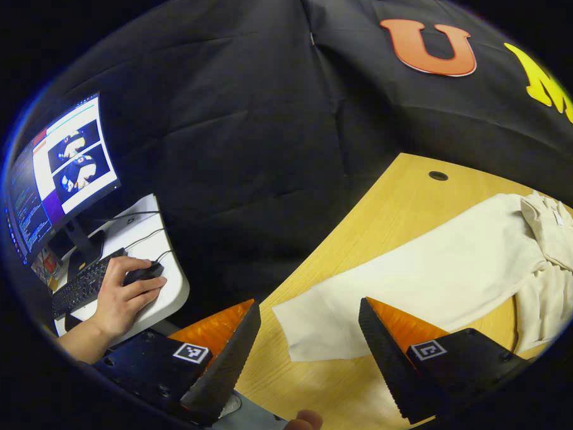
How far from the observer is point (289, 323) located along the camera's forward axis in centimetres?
18.8

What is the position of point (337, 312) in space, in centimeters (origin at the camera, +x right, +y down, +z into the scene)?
(5.1, 11.9, 18.8)

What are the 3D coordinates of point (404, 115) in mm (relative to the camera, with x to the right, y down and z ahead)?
(355, -360, 480)

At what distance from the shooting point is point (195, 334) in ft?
0.281

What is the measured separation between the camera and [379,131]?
57.2 centimetres

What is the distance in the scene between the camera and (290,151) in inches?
24.62

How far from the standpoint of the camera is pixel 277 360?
0.511 feet

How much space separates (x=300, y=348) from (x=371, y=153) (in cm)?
69.5

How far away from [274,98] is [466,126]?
1.926ft

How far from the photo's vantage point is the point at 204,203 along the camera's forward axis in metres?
0.619

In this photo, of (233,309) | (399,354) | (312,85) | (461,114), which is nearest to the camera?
(399,354)

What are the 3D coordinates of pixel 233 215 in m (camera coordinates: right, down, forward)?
(-0.180, 0.002, 0.662)

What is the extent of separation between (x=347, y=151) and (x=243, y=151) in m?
0.383

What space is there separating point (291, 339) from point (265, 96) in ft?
2.112

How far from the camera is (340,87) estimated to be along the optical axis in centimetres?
54.5

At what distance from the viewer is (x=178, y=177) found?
566mm

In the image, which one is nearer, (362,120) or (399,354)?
(399,354)

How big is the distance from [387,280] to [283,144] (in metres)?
0.542

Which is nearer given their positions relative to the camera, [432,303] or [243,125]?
[432,303]

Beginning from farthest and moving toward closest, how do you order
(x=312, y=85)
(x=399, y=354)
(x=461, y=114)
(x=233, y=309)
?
1. (x=312, y=85)
2. (x=461, y=114)
3. (x=233, y=309)
4. (x=399, y=354)

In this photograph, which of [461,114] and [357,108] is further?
[357,108]

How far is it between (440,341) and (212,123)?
25.91 inches

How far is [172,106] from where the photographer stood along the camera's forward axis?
46.2 cm
